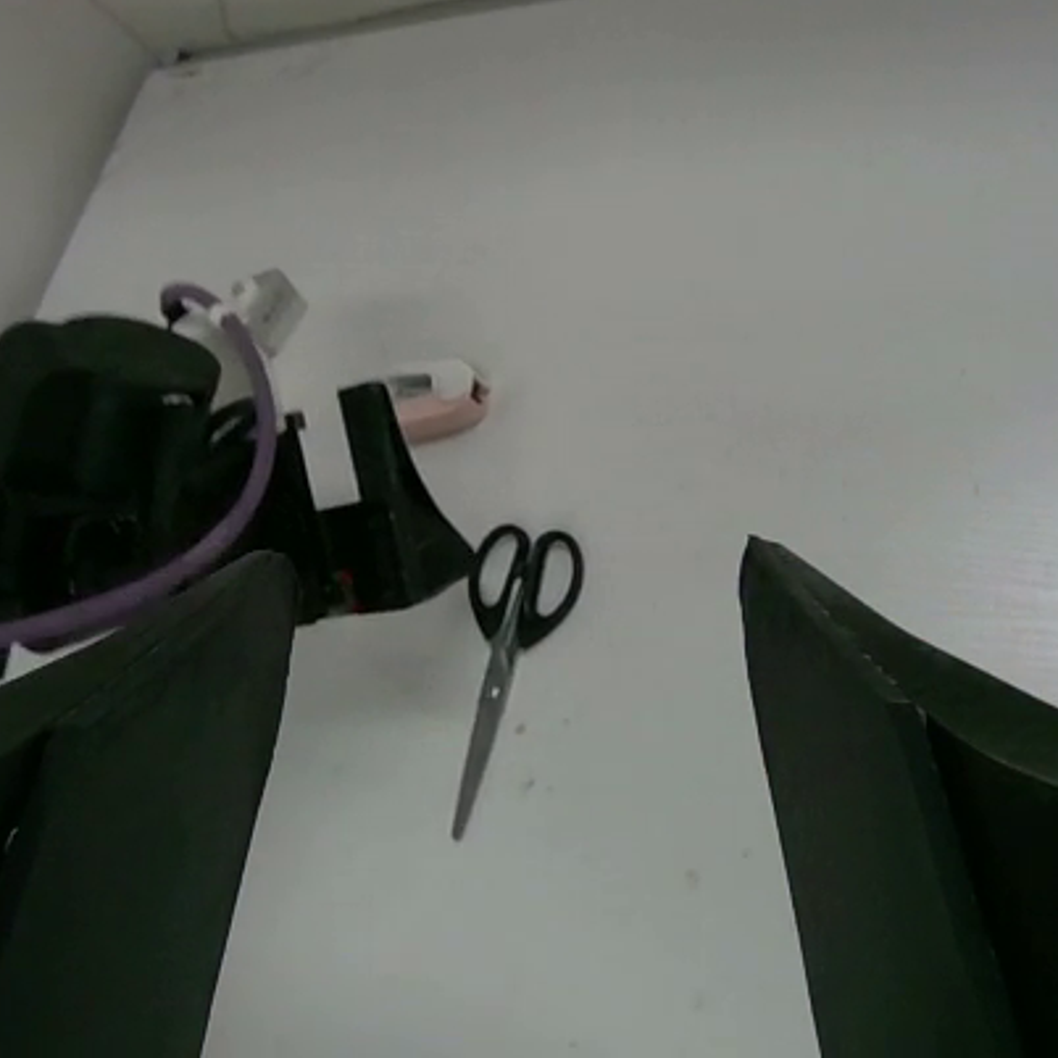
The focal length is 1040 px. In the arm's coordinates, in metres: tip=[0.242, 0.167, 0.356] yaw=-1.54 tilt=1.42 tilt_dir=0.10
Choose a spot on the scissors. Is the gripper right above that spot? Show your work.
Scissors: pixel (514, 622)
Spot straight below the gripper: (903, 865)
Gap right in the picture ≈ -0.169 m
Gap up in the picture ≈ 0.126 m
Picture right, in the arm's axes = (cos(yaw), sin(yaw)) = (cos(-1.54), sin(-1.54)) = (0.031, -1.000)
Picture up, in the arm's axes = (-sin(yaw), cos(yaw)) = (1.000, 0.031)
Move = gap right * picture right + gap up * picture up = -0.169 * (0.031, -1.000) + 0.126 * (1.000, 0.031) = (0.121, 0.173) m
Goal = tip + move = (0.242, 0.167) + (0.121, 0.173) = (0.363, 0.340) m
Length of the move = sqrt(0.121^2 + 0.173^2) = 0.211 m
Lined up (within 0.02 m)? 0.211 >= 0.02, so no
